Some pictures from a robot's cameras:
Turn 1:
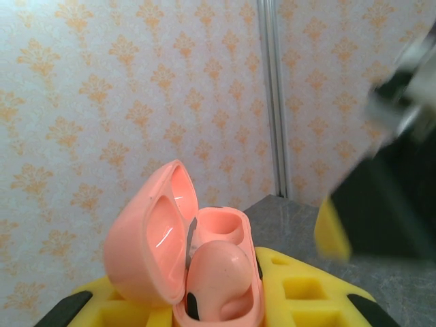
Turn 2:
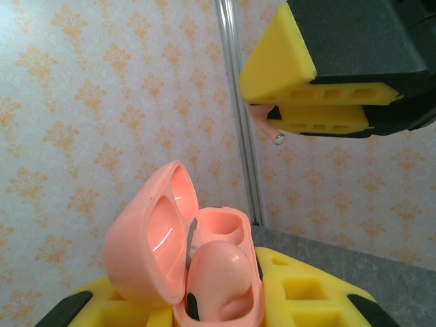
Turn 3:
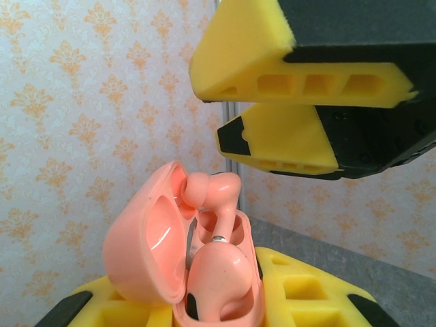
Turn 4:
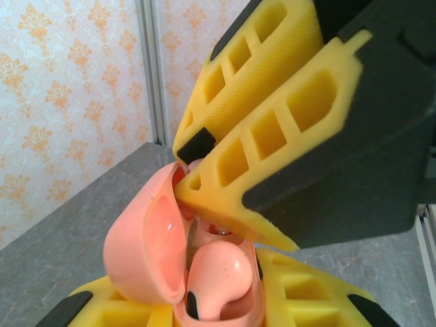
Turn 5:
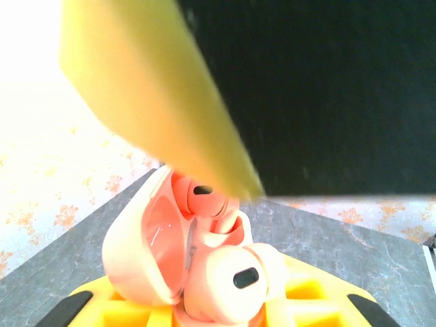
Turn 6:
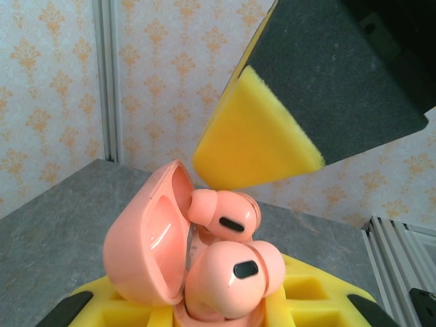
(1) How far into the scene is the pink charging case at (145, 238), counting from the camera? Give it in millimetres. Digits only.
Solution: 52
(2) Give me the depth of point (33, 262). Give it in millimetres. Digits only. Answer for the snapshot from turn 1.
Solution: 455
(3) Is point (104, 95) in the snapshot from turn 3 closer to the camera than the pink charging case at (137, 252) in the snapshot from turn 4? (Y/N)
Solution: N
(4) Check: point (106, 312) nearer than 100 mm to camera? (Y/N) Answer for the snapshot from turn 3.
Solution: Y
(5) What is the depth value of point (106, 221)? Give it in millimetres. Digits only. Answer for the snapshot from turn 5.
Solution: 611
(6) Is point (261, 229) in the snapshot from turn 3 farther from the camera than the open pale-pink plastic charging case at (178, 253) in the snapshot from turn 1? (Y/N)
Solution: Y
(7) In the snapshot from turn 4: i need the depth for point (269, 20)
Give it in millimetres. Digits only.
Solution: 76
